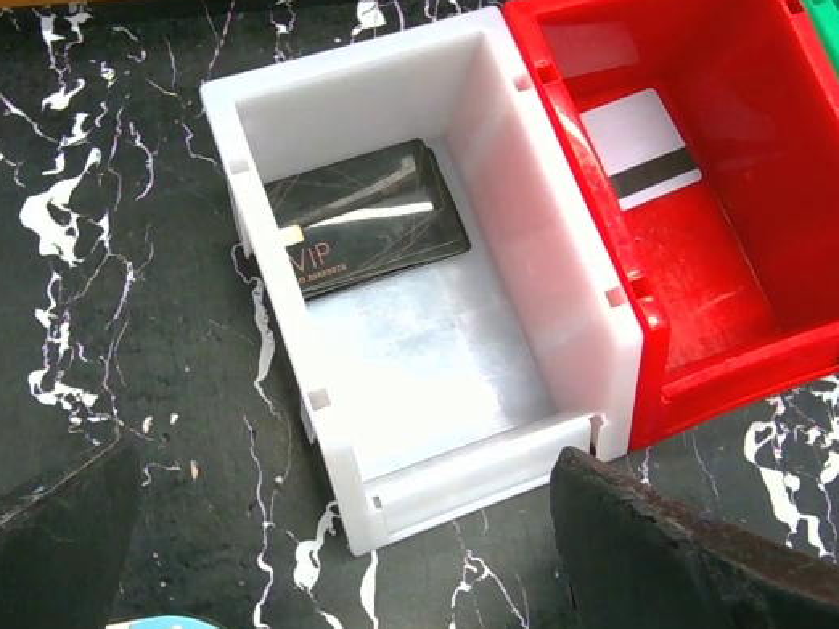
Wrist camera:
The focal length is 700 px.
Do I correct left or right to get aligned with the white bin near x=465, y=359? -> Right.
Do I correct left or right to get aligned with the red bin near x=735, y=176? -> Right.
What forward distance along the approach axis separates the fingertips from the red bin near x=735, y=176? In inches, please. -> Approx. 7.8 inches.
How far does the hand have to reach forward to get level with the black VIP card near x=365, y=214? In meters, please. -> Approx. 0.179 meters.
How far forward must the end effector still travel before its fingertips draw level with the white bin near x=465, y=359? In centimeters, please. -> Approx. 12.7 centimeters.
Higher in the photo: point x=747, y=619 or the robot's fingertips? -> The robot's fingertips.
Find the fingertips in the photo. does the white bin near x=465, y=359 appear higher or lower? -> Higher.
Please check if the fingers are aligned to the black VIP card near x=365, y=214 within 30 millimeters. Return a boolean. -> False
